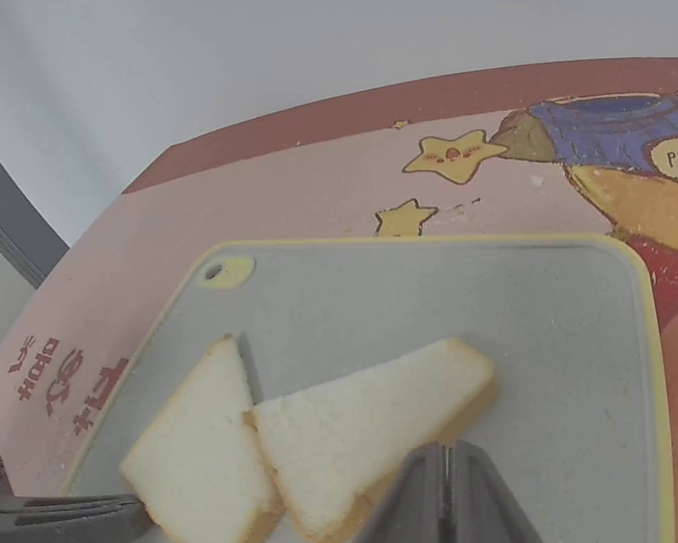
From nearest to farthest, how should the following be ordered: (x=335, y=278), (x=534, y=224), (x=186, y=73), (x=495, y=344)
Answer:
(x=495, y=344) < (x=534, y=224) < (x=335, y=278) < (x=186, y=73)

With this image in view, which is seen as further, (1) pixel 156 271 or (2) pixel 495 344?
(1) pixel 156 271

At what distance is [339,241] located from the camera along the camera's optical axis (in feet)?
0.64

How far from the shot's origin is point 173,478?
12.4 centimetres

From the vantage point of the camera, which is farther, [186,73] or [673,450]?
[186,73]

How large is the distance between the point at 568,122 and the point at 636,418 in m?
0.19

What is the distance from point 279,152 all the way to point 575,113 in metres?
0.25

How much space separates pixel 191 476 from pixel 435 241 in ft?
0.45

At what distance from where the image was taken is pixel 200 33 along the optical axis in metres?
0.40

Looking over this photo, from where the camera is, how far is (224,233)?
0.27 meters

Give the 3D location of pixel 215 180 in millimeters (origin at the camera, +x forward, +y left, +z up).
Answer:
(353, 121, 85)

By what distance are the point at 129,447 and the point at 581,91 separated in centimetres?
35.3

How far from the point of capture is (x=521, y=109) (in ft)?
0.72

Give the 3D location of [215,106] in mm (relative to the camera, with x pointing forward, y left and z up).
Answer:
(468, 171, 213)

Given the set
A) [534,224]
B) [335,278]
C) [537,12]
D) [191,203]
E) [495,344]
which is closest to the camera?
[495,344]

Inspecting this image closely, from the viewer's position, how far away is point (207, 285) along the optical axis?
223 millimetres

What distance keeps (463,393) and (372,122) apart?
25.7 centimetres

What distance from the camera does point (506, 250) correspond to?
0.463 feet

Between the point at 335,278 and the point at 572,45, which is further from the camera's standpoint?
the point at 572,45

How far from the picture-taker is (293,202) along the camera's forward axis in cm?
25.3

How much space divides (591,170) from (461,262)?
91mm

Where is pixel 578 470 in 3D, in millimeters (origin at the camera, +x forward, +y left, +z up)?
(78, -62, -56)

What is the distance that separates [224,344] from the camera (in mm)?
168
